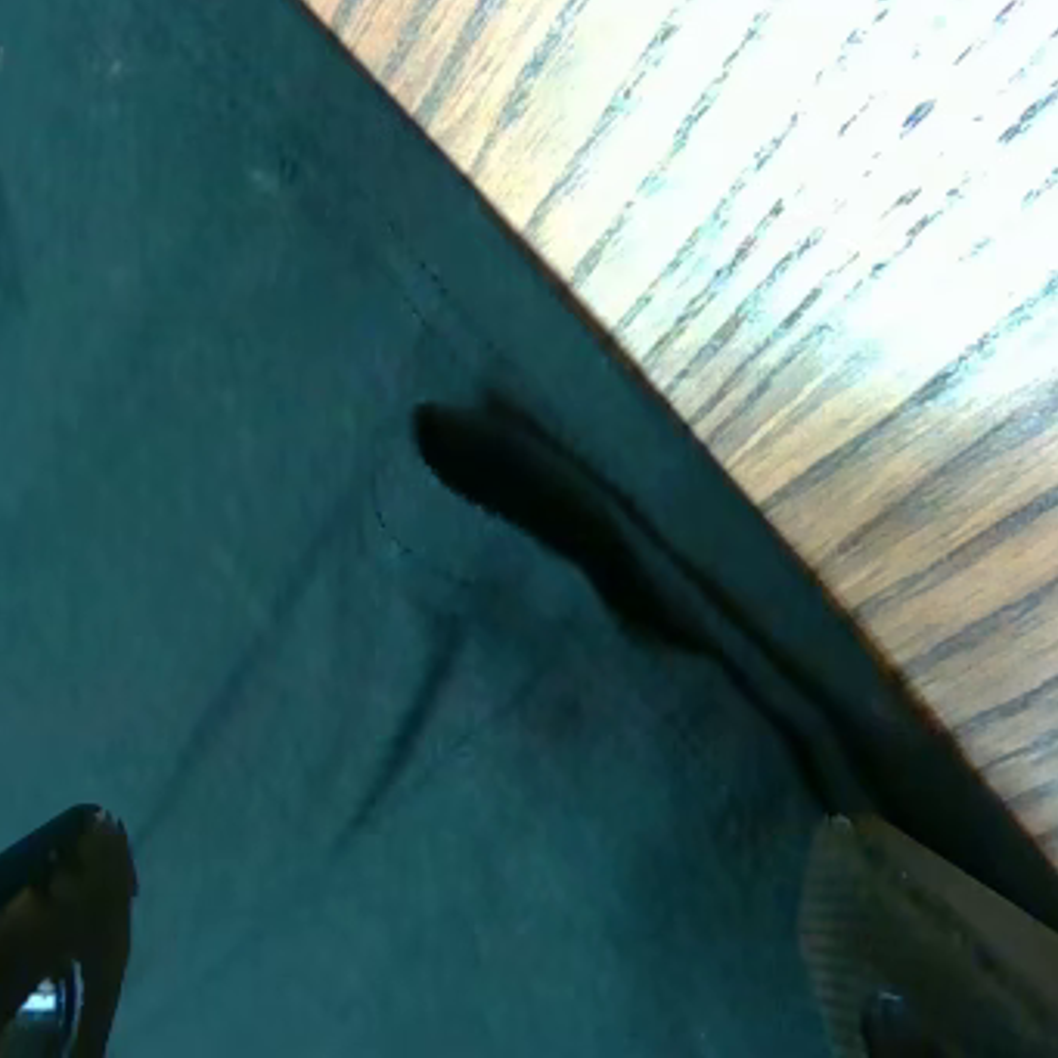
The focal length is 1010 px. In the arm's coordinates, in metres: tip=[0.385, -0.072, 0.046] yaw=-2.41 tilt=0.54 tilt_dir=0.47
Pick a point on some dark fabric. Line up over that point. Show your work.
Dark fabric: at (159, 501)
Going straight down, the gripper lands at: (657, 656)
Gap right in the image ≈ -0.097 m
Gap up in the image ≈ 0.006 m
Image right, in the arm's axes = (cos(yaw), sin(yaw)) = (cos(-2.41), sin(-2.41)) = (-0.744, -0.668)
Image up, in the arm's axes = (-sin(yaw), cos(yaw)) = (0.668, -0.744)
Move = gap right · image right + gap up · image up = -0.097 · (-0.744, -0.668) + 0.006 · (0.668, -0.744) = (0.076, 0.060) m
New position = tip + move = (0.385, -0.072) + (0.076, 0.060) = (0.461, -0.012) m
Length of the move = √(0.076² + 0.060²) = 0.097 m
Lined up before moving (within 0.02 m)? 0.097 ≥ 0.02, so no
